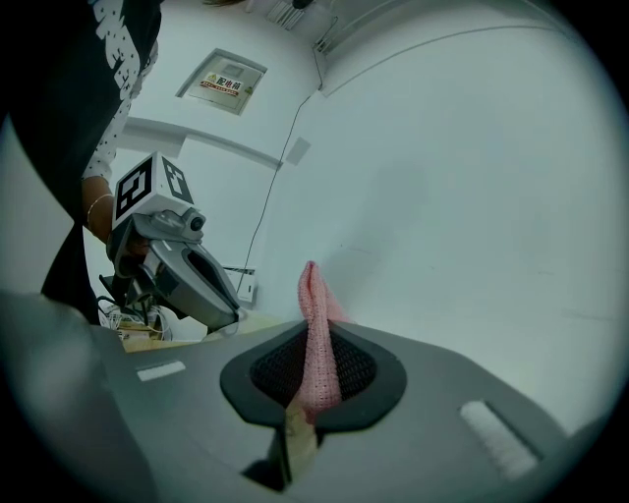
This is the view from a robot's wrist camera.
<question>i need the depth for the spot at pixel (x=181, y=261)
In cm, please. Digits only.</question>
<answer>10.5</answer>
<question>i need the depth for the spot at pixel (x=288, y=123)
In cm, please. Digits only.</question>
<answer>89.4</answer>
<question>i need the depth for the spot at pixel (x=429, y=296)
In cm, please. Digits only.</question>
<answer>31.1</answer>
<question>i need the depth for the spot at pixel (x=348, y=136)
In cm, please. Digits only.</question>
<answer>62.6</answer>
<question>i need the depth for the spot at pixel (x=422, y=336)
In cm, please. Digits only.</question>
<answer>30.1</answer>
